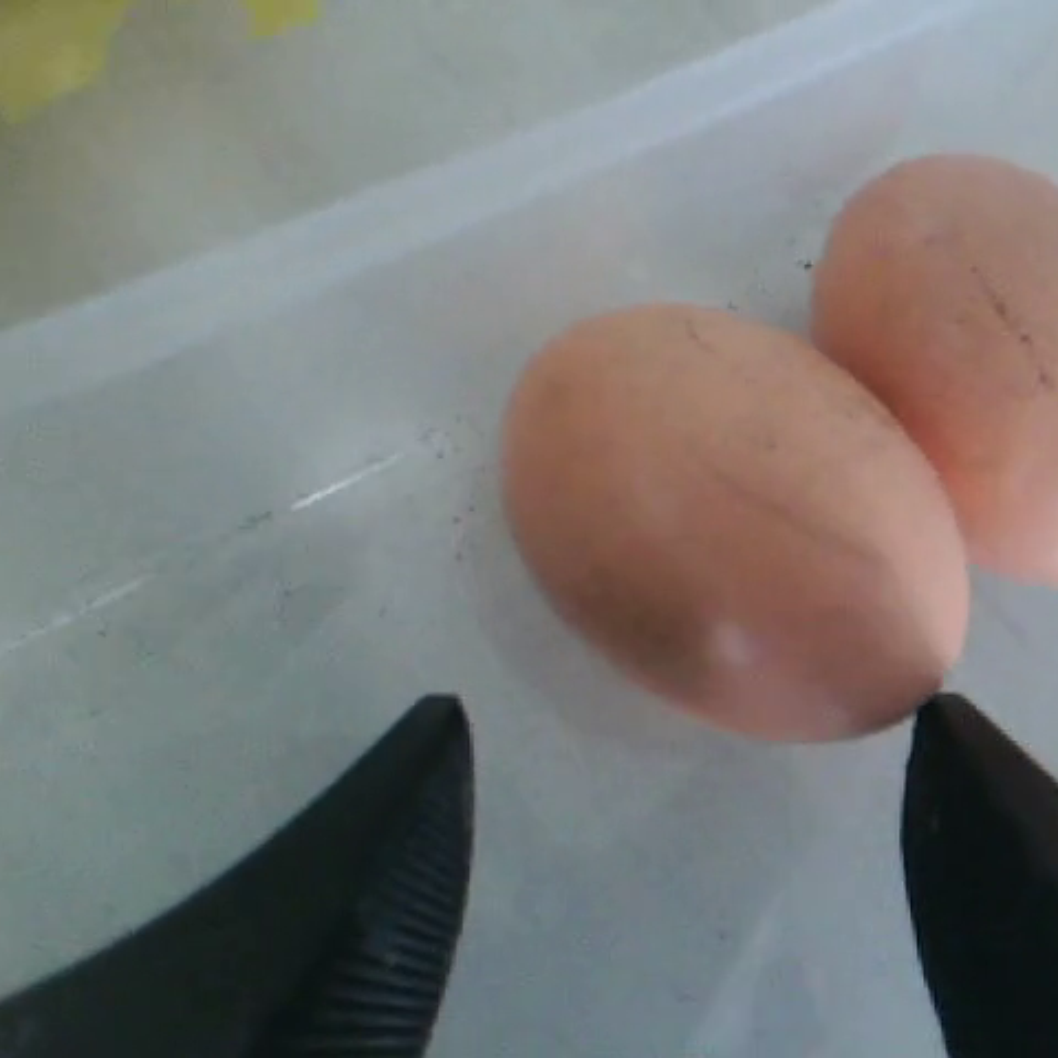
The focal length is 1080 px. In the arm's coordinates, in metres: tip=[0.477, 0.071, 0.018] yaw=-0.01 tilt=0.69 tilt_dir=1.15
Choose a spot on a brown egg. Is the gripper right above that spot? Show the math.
Brown egg: pixel (724, 512)
Going straight down, the gripper lands at: (628, 771)
Offset right in the image: about -0.002 m
Offset up in the image: about 0.025 m
Image right, in the arm's axes = (cos(yaw), sin(yaw)) = (cos(-0.01), sin(-0.01)) = (1.000, -0.010)
Image up, in the arm's axes = (-sin(yaw), cos(yaw)) = (0.010, 1.000)
Move = offset right * image right + offset up * image up = -0.002 * (1.000, -0.010) + 0.025 * (0.010, 1.000) = (-0.002, 0.025) m
Goal = tip + move = (0.477, 0.071) + (-0.002, 0.025) = (0.475, 0.096) m
Distance to move = sqrt((-0.002)^2 + 0.025^2) = 0.025 m
Lined up (within 0.02 m)? 0.025 >= 0.02, so no
